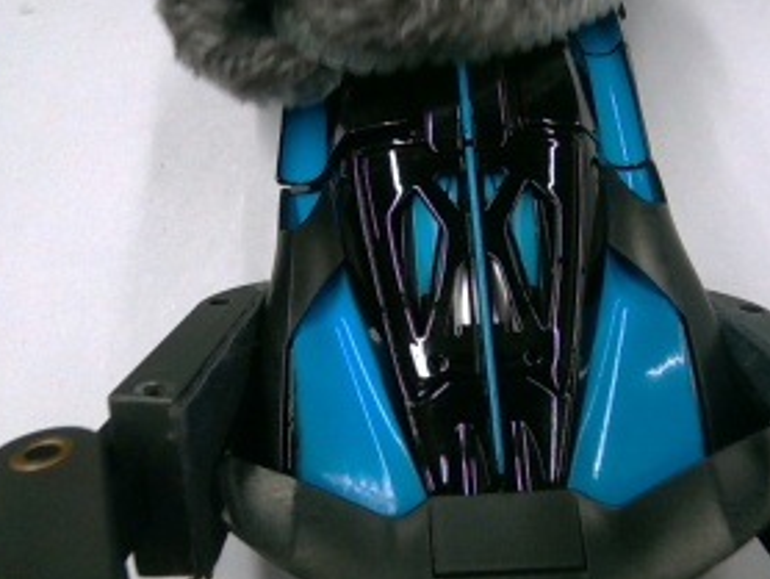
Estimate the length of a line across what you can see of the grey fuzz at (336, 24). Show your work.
Actual span ≈ 6.2 cm
Endpoints: (167, 24), (580, 24)
Span in pixels = 580 - 167 = 413 px
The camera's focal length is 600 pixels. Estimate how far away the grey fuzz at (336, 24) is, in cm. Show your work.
Distance = focal length * actual span / span in pixels = 600 * 6.2 / 413 = 9.0 cm
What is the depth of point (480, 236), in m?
0.074
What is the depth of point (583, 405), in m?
0.070
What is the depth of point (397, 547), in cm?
6.0
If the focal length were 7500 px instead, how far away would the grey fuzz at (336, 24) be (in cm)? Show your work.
Distance = focal length * actual span / span in pixels = 7500 * 6.2 / 413 = 112.6 cm
